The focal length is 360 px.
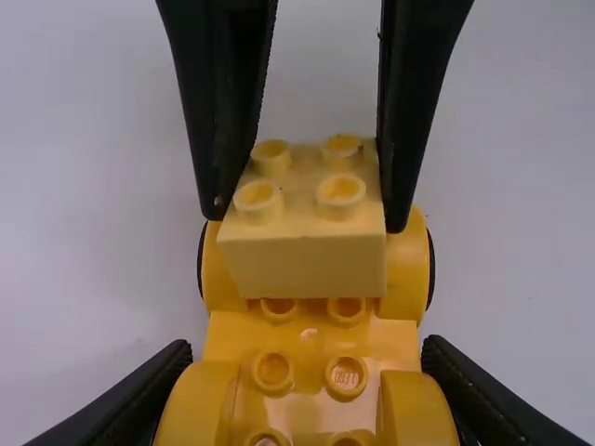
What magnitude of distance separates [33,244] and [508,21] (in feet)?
0.902

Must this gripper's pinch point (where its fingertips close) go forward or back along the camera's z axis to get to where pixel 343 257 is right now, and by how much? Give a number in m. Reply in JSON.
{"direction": "back", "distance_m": 0.023}

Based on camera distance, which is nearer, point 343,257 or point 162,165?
point 343,257

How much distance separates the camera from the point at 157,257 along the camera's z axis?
0.121 meters

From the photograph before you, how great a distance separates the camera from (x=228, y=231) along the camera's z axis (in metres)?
0.072

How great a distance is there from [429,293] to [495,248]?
4.6cm

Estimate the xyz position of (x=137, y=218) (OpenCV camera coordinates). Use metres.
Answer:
(-0.060, -0.003, 0.129)

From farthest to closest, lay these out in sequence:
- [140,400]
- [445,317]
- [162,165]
[162,165], [445,317], [140,400]

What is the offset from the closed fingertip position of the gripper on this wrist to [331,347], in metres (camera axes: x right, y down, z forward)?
(0.006, -0.006, -0.009)

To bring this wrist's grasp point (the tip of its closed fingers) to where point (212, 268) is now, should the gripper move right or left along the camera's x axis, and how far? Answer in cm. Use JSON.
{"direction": "left", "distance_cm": 2.3}

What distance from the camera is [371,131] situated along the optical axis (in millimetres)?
160

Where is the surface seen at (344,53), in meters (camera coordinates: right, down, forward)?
(0.021, -0.093, 0.194)

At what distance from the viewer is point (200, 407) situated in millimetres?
69

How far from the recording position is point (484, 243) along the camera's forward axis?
0.131 meters

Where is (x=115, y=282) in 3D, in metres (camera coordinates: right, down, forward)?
(-0.061, 0.018, 0.115)

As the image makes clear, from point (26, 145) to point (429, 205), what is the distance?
0.534 feet

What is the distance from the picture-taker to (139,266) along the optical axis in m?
0.119

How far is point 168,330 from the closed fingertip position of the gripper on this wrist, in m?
0.043

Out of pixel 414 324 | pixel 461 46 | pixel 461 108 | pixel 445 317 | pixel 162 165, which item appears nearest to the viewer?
pixel 414 324

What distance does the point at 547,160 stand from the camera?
0.512ft

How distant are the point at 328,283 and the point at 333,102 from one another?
0.116 metres

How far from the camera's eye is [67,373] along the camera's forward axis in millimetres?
100

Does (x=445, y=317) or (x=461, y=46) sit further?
(x=461, y=46)

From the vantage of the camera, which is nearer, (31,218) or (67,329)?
(67,329)

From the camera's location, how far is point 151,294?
0.114m

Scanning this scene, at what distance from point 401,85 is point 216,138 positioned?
0.115 ft
